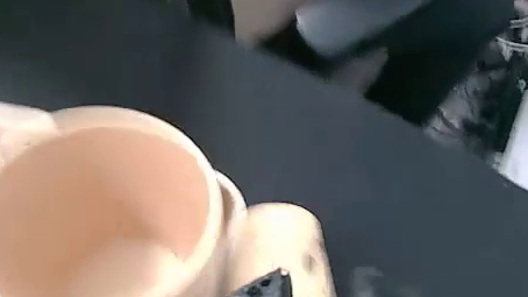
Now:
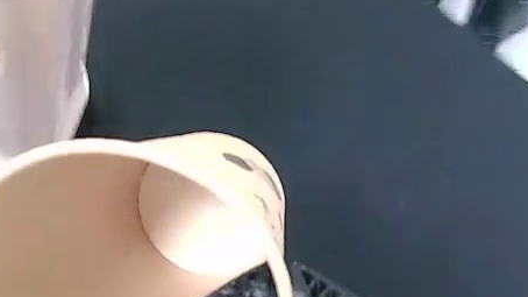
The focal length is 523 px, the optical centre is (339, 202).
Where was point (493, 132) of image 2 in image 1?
out of view
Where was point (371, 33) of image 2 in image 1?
[452, 211]
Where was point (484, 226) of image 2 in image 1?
out of view
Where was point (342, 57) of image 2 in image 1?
[426, 239]
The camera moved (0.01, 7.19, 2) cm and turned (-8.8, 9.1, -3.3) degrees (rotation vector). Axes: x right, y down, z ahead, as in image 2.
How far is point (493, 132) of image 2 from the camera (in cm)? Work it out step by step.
Match in image 1: out of view, so can't triangulate
Estimated depth ≈ 41.3 cm
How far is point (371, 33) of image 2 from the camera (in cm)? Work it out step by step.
Match in image 1: (452, 211)
Lens distortion: small
With the camera's turn undone = (452, 211) rotated by (8.8, -9.1, 3.3) degrees = (369, 135)
Parallax in y = 135 − 33 = 102 px
Pixels from centre = 135 − 202 = -67 px
Depth = (focal length × move down − pixels from centre × move ahead) ÷ parallax = (523 × 7.19 − (-67) × 2) ÷ 102 = (3760.37 − (-134)) ÷ 102 = 3894.37 ÷ 102 = 38.2 cm
